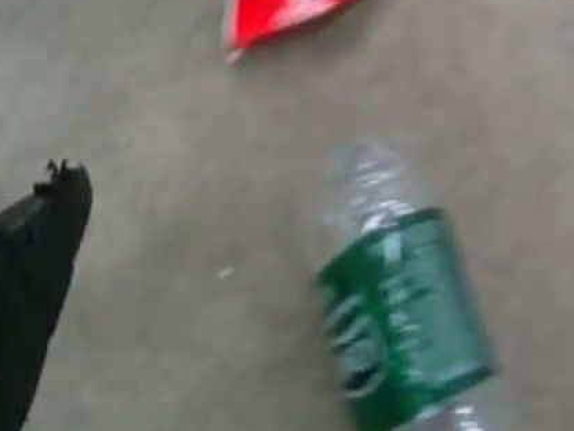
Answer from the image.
The point at (138, 163) sits 32.2 centimetres from the camera.
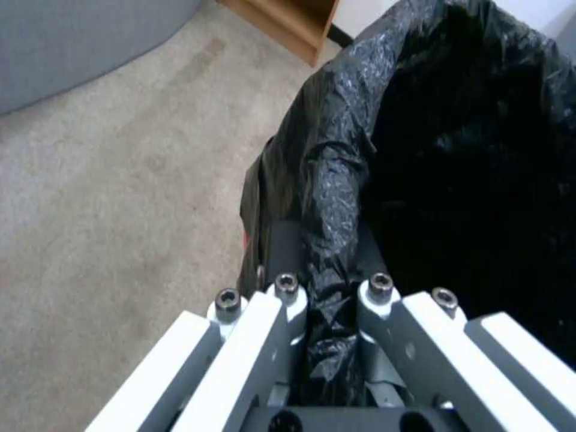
The point at (216, 137) sits 67.1 centimetres from the camera.
